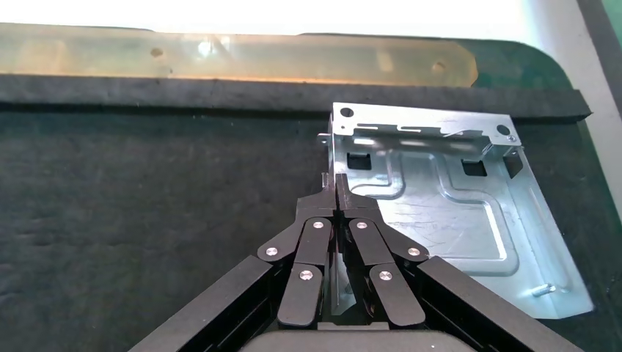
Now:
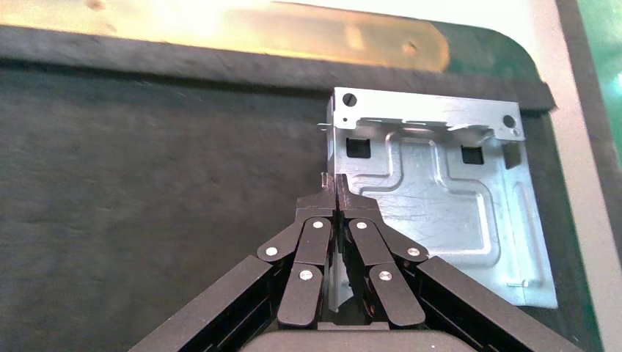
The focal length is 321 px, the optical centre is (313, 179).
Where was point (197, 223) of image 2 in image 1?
[254, 240]
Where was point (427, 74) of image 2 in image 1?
[458, 90]
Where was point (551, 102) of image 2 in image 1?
[585, 107]
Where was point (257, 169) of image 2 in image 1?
[305, 188]
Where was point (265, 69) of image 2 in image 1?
[306, 96]
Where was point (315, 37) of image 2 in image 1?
[349, 63]
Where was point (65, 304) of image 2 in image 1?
[144, 317]
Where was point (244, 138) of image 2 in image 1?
[291, 161]
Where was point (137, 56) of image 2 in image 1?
[193, 94]
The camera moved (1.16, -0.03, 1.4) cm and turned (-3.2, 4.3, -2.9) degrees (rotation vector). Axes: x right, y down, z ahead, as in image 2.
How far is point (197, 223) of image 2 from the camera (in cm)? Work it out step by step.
In image 1: (254, 240)
Lens distortion: small
Without the rotation = (254, 240) rotated by (3.2, -4.3, 2.9) degrees = (227, 219)
Disparity in x = 227 − 197 = 30 px
Pixels from centre = 227 − 313 = -86 px
Depth = (focal length × move right − pixels from centre × move ahead) / disparity = (321 × 1.16 − (-86) × 1.4) / 30 = (372.36 − (-120.4)) / 30 = 492.76 / 30 = 16.4 cm
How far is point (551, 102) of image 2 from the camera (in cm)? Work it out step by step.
In image 1: (585, 107)
Lens distortion: small
Without the rotation = (585, 107) rotated by (3.2, -4.3, 2.9) degrees = (553, 105)
Disparity in y = 105 − 102 = 3 px, too small to triangulate
Depth ≈ 22.2 cm
